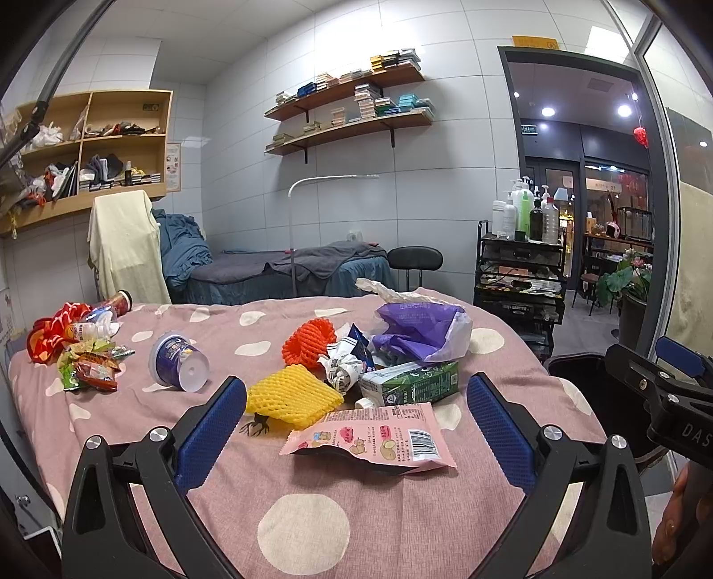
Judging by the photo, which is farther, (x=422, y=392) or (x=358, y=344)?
(x=358, y=344)

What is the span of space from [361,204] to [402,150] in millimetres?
439

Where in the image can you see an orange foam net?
[308,341]

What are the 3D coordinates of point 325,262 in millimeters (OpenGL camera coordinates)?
(-137, 152, -1149)

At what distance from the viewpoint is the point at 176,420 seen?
0.807 feet

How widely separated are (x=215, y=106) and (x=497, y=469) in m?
3.506

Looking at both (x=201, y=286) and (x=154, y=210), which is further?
(x=154, y=210)

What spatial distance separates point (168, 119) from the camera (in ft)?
4.352

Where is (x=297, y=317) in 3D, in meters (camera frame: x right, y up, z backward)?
(-0.128, -0.039, -0.569)

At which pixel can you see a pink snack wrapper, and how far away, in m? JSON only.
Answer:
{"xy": [374, 439], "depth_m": 0.188}

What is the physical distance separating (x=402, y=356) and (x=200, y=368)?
0.946ft

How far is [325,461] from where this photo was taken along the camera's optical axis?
197mm

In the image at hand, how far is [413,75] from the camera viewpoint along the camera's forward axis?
1154 millimetres

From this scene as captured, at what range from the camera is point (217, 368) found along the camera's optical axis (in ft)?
1.280

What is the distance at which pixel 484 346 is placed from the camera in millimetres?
374

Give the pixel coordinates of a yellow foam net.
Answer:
[290,397]

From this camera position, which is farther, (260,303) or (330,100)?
(330,100)

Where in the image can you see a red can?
(120, 301)

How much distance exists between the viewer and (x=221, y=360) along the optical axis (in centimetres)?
41.6

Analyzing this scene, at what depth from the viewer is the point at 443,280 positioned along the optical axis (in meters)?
1.525

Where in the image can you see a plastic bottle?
[96, 328]

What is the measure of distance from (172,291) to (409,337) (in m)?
1.872

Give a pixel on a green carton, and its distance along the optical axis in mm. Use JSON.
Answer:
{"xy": [410, 383], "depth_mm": 276}
